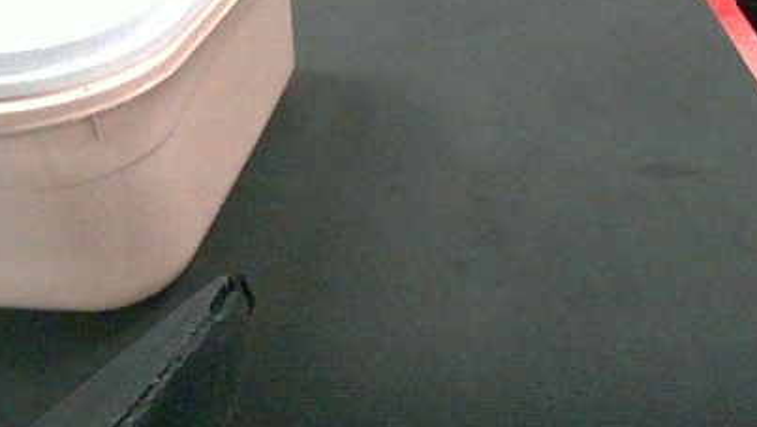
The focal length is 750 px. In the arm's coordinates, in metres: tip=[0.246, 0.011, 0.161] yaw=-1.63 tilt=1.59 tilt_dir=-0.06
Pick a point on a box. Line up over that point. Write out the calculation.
Box: at (55, 189)
Spot straight below the gripper: below the picture
Offset right in the picture ≈ -0.190 m
Offset up in the picture ≈ 0.186 m
Picture right, in the arm's axes = (cos(yaw), sin(yaw)) = (cos(-1.63), sin(-1.63)) = (-0.059, -0.998)
Picture up, in the arm's axes = (-sin(yaw), cos(yaw)) = (0.998, -0.059)
Move = offset right · picture right + offset up · picture up = -0.190 · (-0.059, -0.998) + 0.186 · (0.998, -0.059) = (0.197, 0.179) m
Target = tip + move = (0.246, 0.011) + (0.197, 0.179) = (0.443, 0.190) m
Length of the move = √(0.197² + 0.179²) = 0.266 m
Lined up to begin with (within 0.02 m)? 0.266 ≥ 0.02, so no
